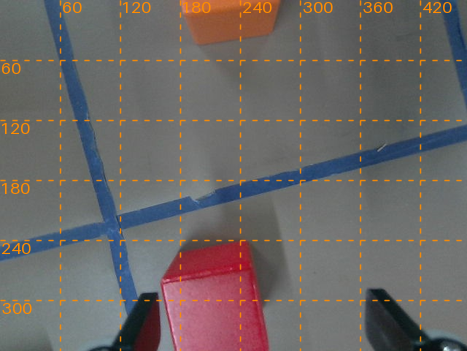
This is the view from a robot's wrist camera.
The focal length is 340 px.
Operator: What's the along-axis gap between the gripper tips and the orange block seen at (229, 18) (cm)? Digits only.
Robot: 3.4
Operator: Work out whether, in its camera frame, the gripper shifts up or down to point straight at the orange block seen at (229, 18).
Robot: up
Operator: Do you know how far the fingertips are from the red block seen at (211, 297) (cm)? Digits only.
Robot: 2.7
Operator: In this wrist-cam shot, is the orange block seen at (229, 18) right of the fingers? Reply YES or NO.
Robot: NO.
